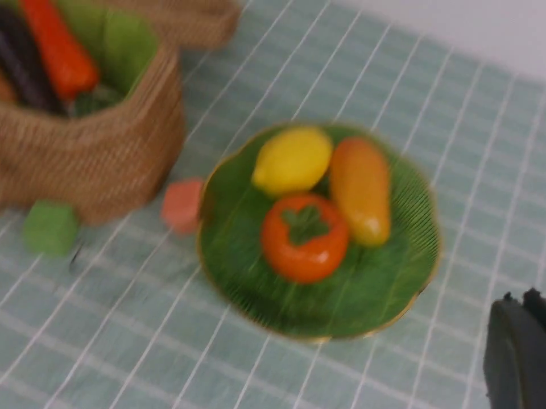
how about pixel (167, 267), is it farther than 30 cm from the camera
Write 1 for yes and 0 for no.
1
What's the z-distance of pixel (317, 312) from the camera?
50.6 cm, roughly.
Does the camera see pixel (220, 148) from a shorter distance than pixel (27, 182)? Write 1 for yes and 0 for no.
0
Quick one: how much further out is pixel (267, 62) than pixel (251, 155)?
Around 13.8 cm, I think.
How far is pixel (367, 368) from me, looking through this camera?
About 47.7 cm.
